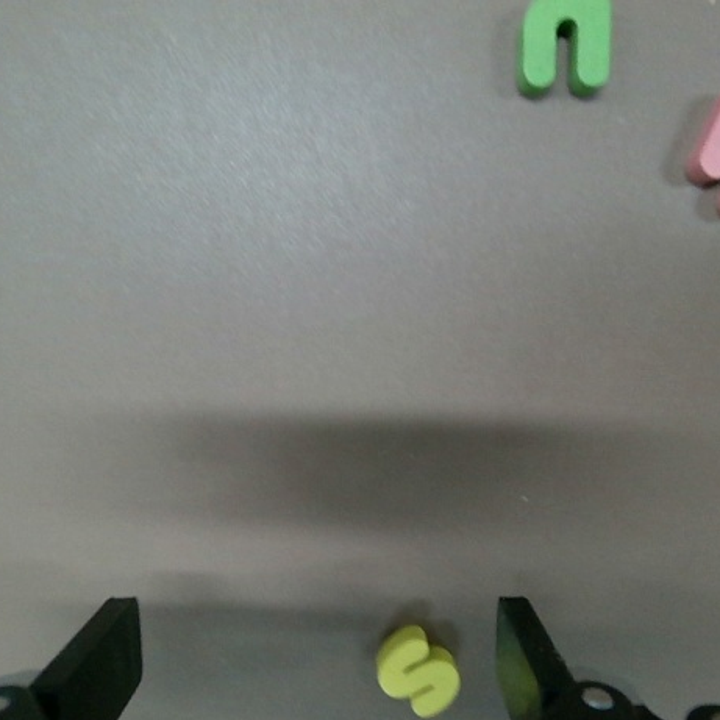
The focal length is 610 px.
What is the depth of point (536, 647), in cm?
12.3
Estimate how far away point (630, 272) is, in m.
0.174
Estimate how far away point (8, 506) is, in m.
0.176
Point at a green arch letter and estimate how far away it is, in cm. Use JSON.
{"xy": [534, 66], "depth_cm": 15.9}
